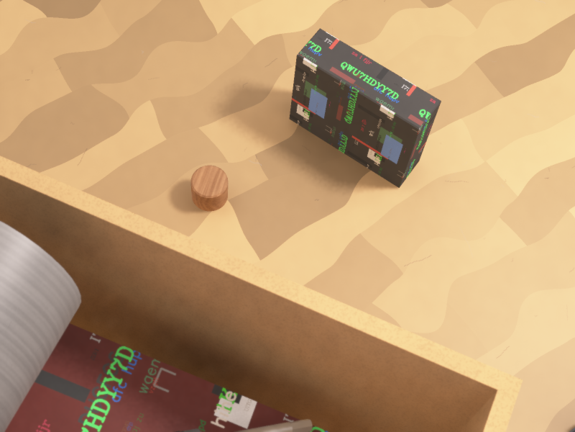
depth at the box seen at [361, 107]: 60.1 centimeters.
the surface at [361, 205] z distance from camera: 64.1 centimeters.
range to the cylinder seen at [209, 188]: 61.7 centimeters.
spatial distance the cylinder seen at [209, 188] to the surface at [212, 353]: 16.6 centimeters.
